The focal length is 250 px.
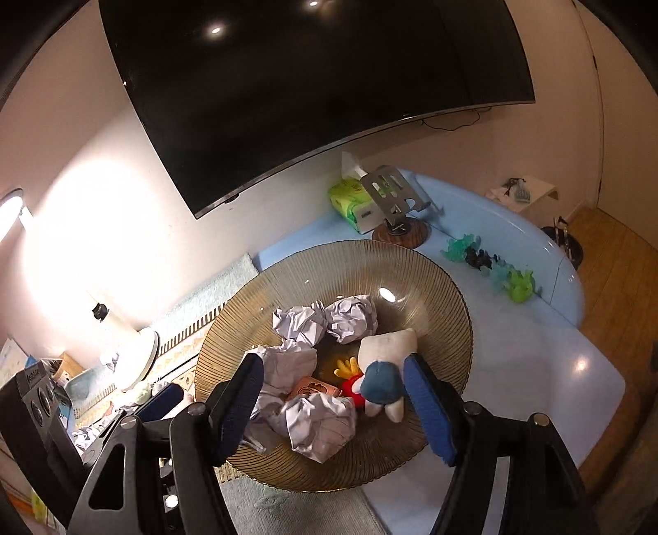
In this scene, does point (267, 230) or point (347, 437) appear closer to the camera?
point (347, 437)

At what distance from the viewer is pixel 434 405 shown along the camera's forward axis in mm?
77

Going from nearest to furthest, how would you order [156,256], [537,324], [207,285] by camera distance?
[537,324], [156,256], [207,285]

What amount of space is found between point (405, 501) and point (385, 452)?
0.200 feet

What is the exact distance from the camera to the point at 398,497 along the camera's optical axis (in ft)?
0.498

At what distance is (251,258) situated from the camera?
0.494 metres

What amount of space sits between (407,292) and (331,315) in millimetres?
83

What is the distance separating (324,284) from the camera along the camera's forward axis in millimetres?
307

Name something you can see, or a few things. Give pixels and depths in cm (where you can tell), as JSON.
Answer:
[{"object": "bench", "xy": [535, 354], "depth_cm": 18.7}, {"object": "orange snack packet", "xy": [315, 387]}]

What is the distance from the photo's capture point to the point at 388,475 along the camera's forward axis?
0.169 metres

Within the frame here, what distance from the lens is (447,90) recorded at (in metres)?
0.330

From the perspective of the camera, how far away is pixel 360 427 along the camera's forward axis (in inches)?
7.65

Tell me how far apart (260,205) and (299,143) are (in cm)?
16.4

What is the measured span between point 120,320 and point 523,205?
1093 millimetres

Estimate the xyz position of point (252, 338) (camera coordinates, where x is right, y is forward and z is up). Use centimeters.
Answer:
(-9.3, 28.6, -5.4)

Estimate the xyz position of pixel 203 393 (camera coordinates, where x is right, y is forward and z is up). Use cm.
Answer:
(-12.3, 20.8, -9.7)

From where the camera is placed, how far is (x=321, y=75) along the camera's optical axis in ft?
0.867

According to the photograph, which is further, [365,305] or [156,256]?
[156,256]
